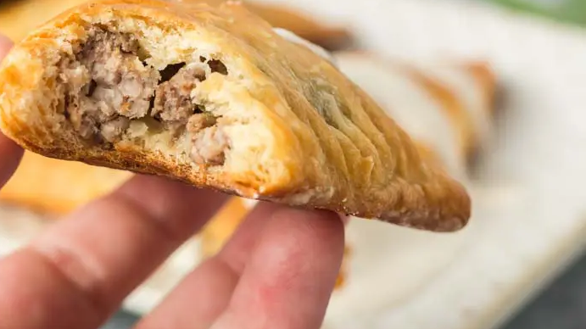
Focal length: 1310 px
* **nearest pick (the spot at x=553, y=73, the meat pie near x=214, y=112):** The meat pie near x=214, y=112.
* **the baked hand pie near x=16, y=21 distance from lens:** 34.7 cm.
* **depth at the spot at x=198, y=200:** 29.0 cm.
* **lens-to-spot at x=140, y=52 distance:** 21.5 cm.
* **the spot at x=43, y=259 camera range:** 27.8 cm.
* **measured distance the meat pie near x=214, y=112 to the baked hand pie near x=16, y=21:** 15.1 cm.
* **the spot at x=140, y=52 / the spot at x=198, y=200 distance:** 8.2 cm.
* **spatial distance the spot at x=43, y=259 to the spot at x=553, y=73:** 16.8 cm.
